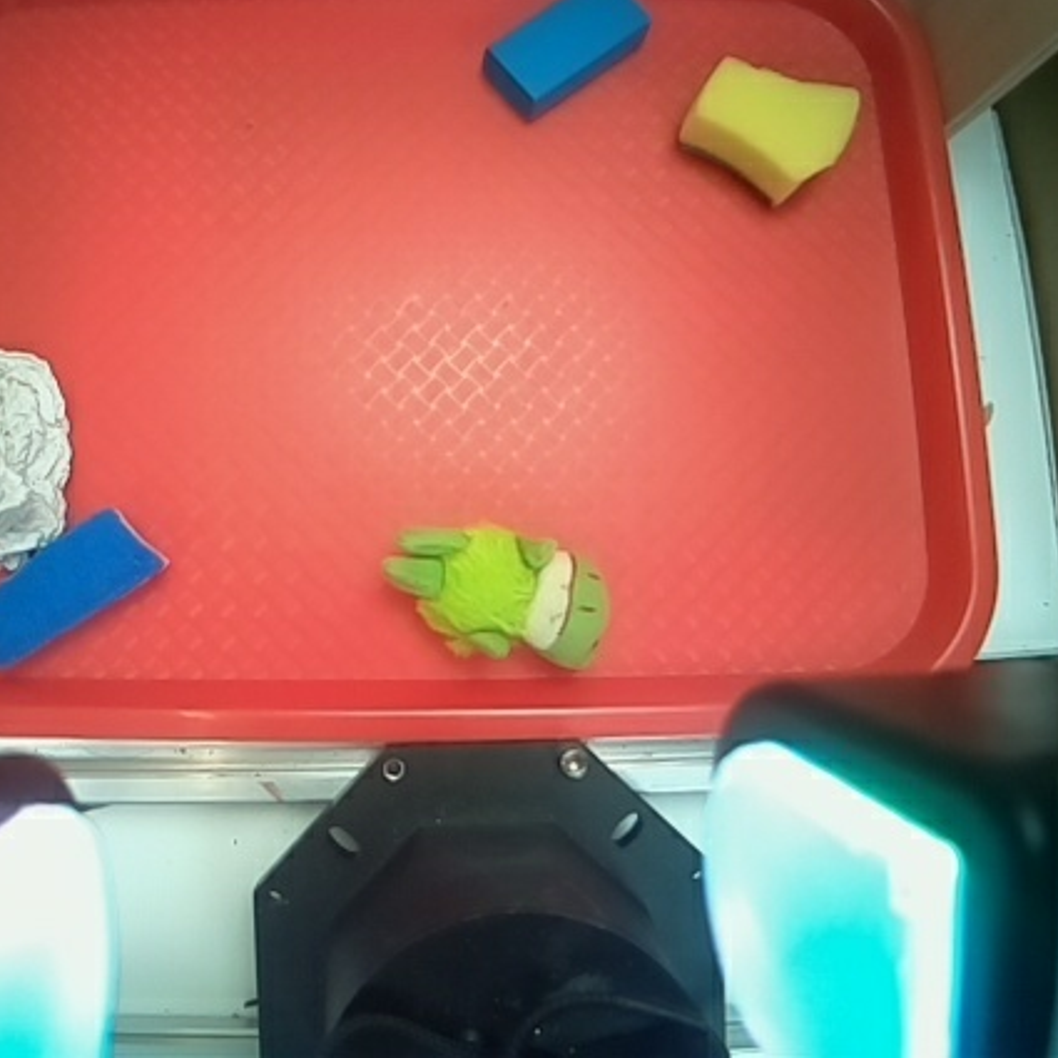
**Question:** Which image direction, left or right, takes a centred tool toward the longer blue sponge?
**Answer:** Left.

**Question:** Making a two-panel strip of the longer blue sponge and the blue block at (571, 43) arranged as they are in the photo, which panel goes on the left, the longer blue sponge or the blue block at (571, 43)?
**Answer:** The longer blue sponge.

